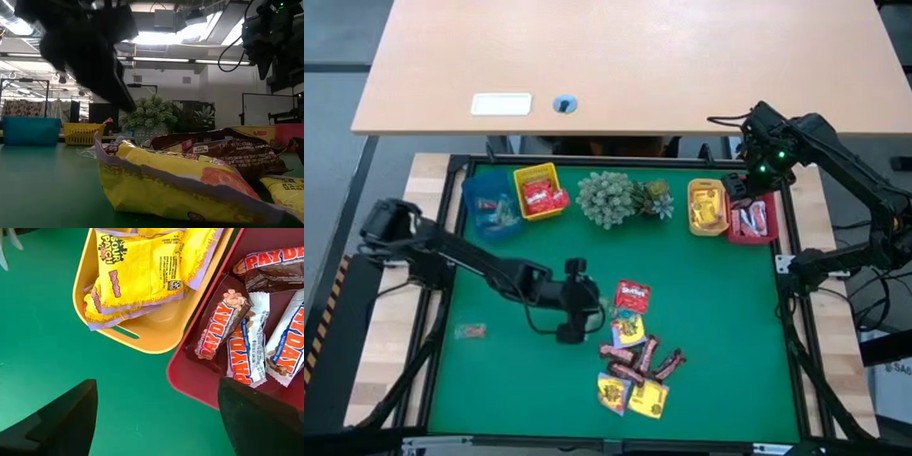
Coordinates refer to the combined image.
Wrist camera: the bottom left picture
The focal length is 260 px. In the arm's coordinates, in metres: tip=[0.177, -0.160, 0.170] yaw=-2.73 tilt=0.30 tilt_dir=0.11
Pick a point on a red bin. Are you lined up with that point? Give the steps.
Red bin: pixel (302, 397)
Spot straight below the gripper: (183, 336)
Offset right in the picture ≈ 0.105 m
Offset up in the picture ≈ -0.054 m
Picture right, in the arm's axes = (cos(yaw), sin(yaw)) = (cos(-2.73), sin(-2.73)) = (-0.916, -0.400)
Picture up, in the arm's axes = (-sin(yaw), cos(yaw)) = (0.400, -0.916)
Move = offset right × picture right + offset up × picture up = 0.105 × (-0.916, -0.400) + (-0.054) × (0.400, -0.916) = (-0.118, 0.007) m
New position = tip + move = (0.177, -0.160) + (-0.118, 0.007) = (0.059, -0.153) m
Length of the move = √((-0.118)² + 0.007²) = 0.118 m
Lined up (within 0.02 m)? 0.118 ≥ 0.02, so no
